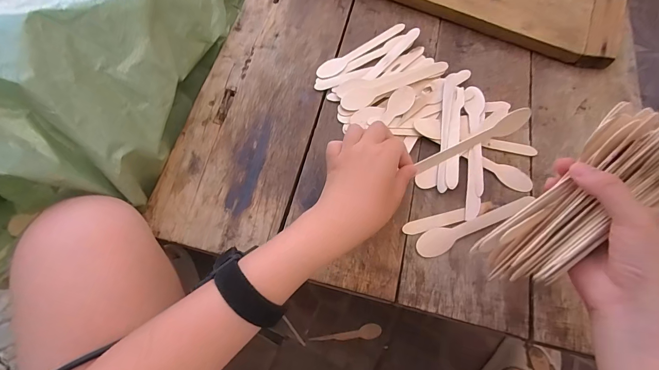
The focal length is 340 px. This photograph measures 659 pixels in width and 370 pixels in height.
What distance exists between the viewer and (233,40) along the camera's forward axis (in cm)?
48.5

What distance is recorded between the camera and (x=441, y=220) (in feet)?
1.256

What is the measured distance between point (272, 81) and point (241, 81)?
0.042m

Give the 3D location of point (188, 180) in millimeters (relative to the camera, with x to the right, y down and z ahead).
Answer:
(-167, -6, 402)

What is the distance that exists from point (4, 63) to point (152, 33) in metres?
0.133

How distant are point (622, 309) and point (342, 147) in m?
0.255

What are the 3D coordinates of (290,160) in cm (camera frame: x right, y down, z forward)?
(-4.8, -3.0, 41.4)

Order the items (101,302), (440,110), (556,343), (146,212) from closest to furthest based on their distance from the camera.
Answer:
(101,302) → (556,343) → (146,212) → (440,110)

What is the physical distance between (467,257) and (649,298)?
155mm

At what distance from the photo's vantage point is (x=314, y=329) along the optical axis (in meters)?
0.700

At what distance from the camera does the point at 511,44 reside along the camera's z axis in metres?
0.499

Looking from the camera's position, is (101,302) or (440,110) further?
(440,110)

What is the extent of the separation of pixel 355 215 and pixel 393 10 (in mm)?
369

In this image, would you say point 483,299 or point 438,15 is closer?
point 483,299

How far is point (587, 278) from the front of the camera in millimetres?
264

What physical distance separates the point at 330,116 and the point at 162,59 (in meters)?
0.203

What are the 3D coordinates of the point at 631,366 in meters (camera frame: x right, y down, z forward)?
(0.202, 0.121, 0.226)

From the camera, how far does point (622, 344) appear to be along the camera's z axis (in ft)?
0.763

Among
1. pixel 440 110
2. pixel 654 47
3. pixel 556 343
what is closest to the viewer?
pixel 556 343

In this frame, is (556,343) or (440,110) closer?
(556,343)

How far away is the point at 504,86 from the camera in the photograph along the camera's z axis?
1.531 feet

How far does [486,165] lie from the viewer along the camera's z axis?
0.411 meters

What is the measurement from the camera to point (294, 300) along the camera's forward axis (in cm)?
71.5
